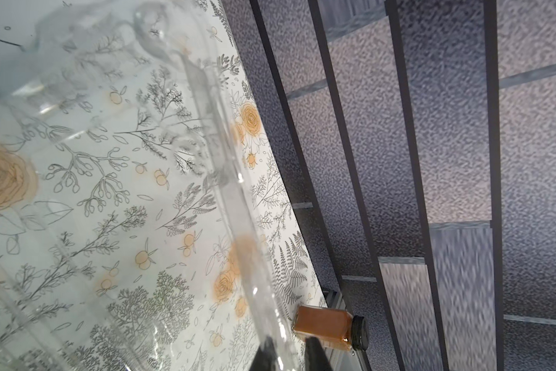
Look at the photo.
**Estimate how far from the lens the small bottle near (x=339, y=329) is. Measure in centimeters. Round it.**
36 cm

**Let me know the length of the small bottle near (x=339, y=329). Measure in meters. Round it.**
0.11 m

